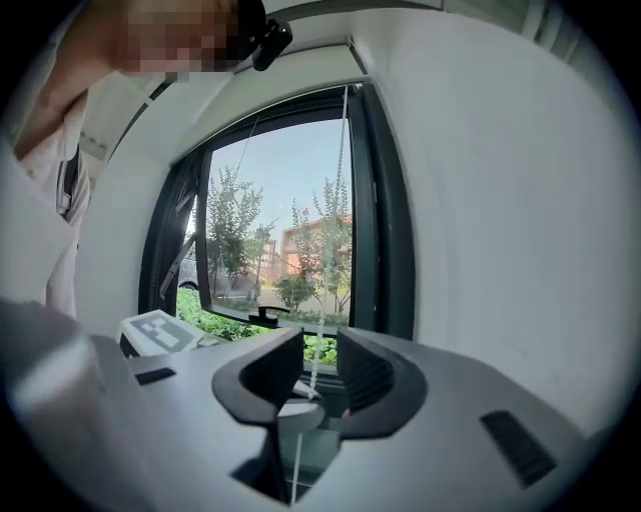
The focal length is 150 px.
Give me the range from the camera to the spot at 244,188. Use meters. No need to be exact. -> 0.52
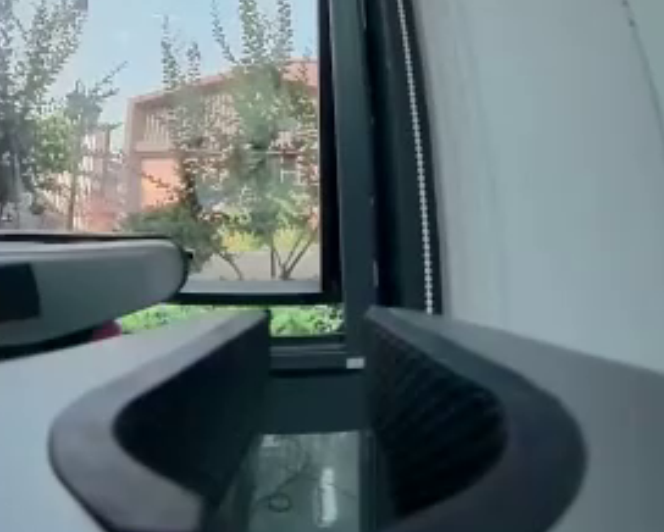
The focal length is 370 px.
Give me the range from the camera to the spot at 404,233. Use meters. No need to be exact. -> 0.32
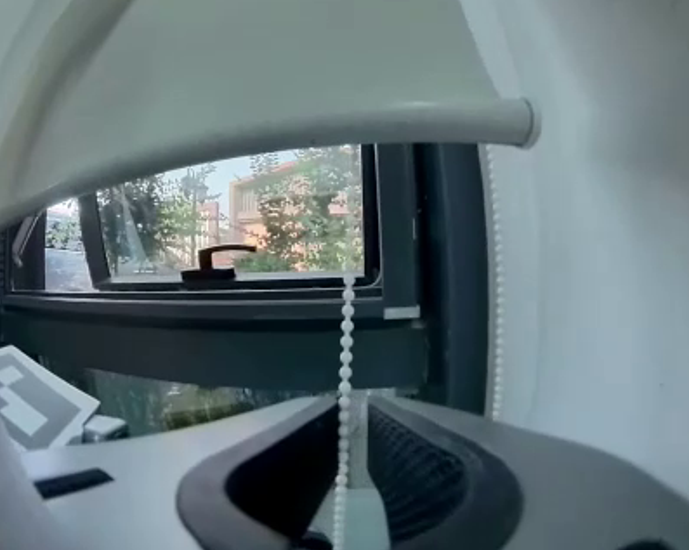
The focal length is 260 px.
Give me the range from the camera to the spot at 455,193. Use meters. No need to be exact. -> 0.19
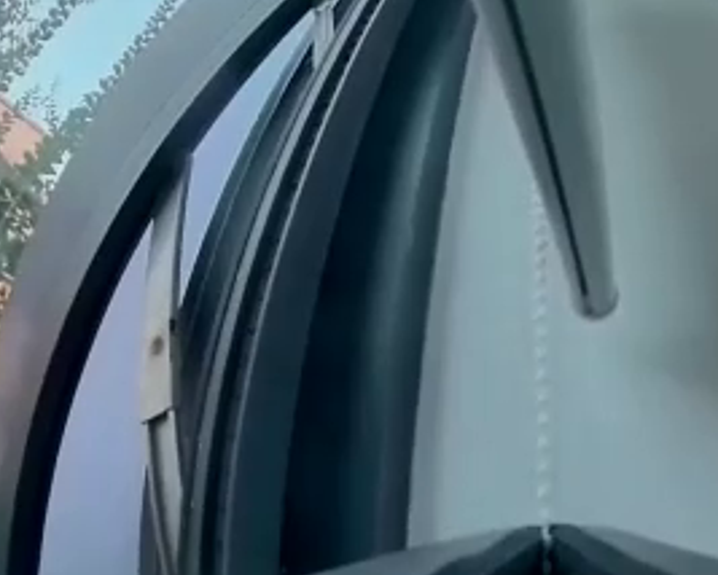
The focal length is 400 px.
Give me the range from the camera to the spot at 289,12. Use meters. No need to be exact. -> 0.35
